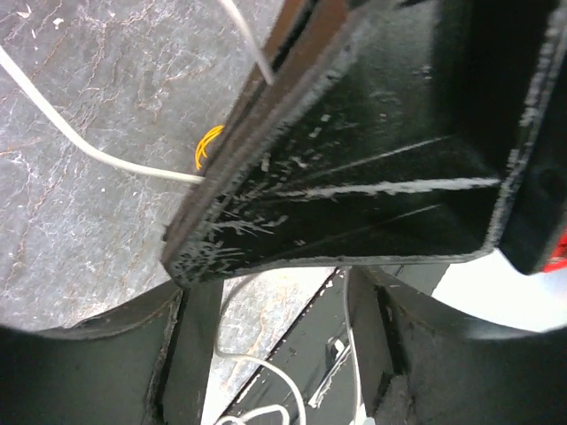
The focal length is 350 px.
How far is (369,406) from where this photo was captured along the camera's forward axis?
106 millimetres

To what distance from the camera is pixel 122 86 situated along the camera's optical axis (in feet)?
1.045

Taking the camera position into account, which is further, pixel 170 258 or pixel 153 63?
pixel 153 63

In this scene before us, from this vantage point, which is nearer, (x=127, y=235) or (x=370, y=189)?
(x=370, y=189)

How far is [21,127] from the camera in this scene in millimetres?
289

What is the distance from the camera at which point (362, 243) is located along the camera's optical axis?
0.088 metres

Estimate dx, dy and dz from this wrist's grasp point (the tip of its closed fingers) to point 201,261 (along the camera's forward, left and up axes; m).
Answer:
(-0.063, 0.019, 0.007)

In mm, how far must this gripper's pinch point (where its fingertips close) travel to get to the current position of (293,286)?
214

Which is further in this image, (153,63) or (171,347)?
(153,63)

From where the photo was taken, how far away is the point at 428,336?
0.064 metres

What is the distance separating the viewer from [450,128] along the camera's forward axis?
0.073 m

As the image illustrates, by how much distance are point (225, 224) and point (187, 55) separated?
1.044 ft

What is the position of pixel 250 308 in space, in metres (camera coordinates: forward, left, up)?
(0.339, 0.038, -0.093)

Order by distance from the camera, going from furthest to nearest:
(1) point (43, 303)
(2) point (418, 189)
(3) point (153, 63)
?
(3) point (153, 63), (1) point (43, 303), (2) point (418, 189)

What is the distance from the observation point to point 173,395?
0.276 feet

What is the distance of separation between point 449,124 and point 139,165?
0.979 feet

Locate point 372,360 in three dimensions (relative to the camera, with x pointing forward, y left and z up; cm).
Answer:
(10.3, -2.5, -4.4)

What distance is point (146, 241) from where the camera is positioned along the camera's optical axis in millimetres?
313

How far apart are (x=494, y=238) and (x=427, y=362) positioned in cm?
3.4

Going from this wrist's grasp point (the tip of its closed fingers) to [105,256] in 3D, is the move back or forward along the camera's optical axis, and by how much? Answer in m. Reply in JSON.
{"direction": "forward", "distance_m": 0.152}

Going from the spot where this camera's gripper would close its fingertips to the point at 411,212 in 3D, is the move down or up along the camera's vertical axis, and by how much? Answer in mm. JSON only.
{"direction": "up", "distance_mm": 20}

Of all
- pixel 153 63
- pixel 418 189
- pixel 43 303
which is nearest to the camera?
pixel 418 189

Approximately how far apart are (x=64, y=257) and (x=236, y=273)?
10.46 inches

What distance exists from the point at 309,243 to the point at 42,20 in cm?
35.4

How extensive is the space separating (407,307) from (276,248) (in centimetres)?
3.6

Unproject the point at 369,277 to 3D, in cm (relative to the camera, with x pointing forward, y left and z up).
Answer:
(11.1, -2.6, -2.0)

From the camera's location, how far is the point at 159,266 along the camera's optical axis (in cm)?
31.5
